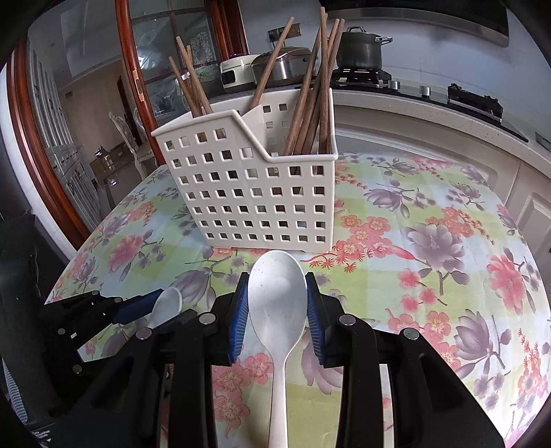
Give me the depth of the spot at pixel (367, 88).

Approximately 55.6 cm.

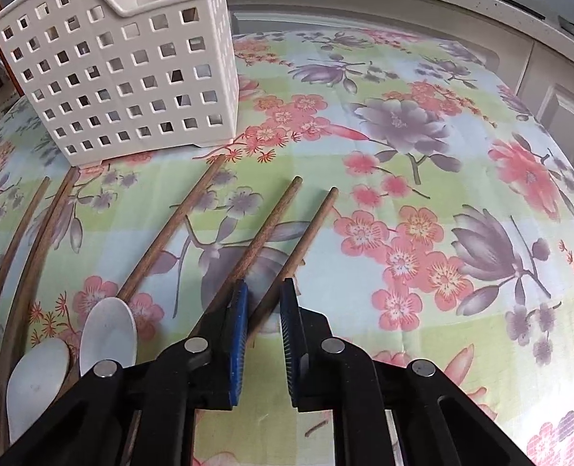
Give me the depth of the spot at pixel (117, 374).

Approximately 6.1 cm.

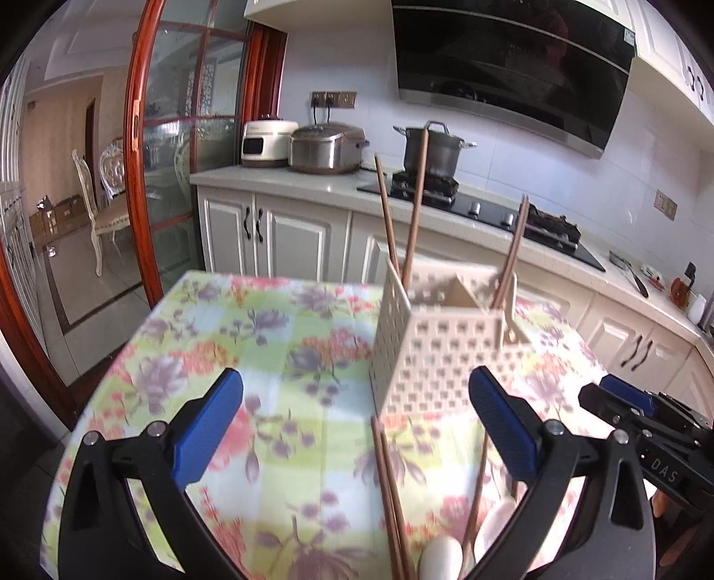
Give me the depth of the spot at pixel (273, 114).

Approximately 126.6 cm.

